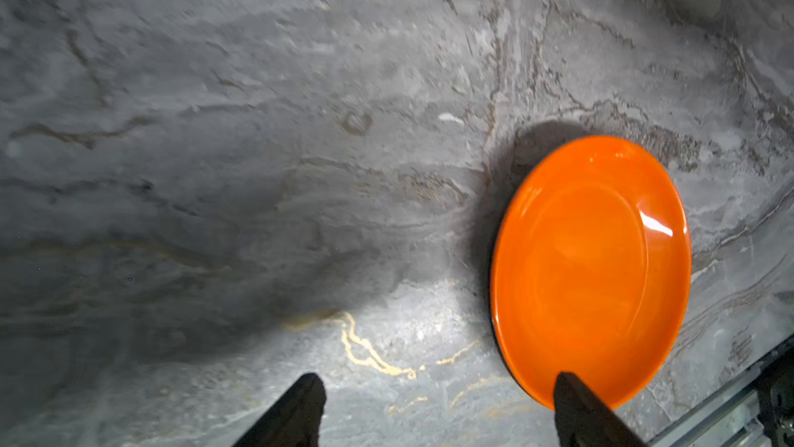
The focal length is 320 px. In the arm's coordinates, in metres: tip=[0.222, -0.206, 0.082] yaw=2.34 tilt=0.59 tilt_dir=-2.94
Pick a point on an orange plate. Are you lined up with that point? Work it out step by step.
Orange plate: at (591, 269)
Spot straight below the gripper: (388, 317)
Offset right in the picture: about 0.130 m
Offset up in the picture: about 0.018 m
Picture right, in the arm's axes = (cos(yaw), sin(yaw)) = (cos(2.34), sin(2.34)) = (-0.696, 0.718)
Picture up, in the arm's axes = (-sin(yaw), cos(yaw)) = (-0.718, -0.696)
Move = offset right * picture right + offset up * picture up = 0.130 * (-0.696, 0.718) + 0.018 * (-0.718, -0.696) = (-0.103, 0.081) m
Goal = tip + move = (0.222, -0.206) + (-0.103, 0.081) = (0.119, -0.125) m
Distance to move = sqrt((-0.103)^2 + 0.081^2) = 0.131 m
Lined up (within 0.02 m)? 0.131 >= 0.02, so no
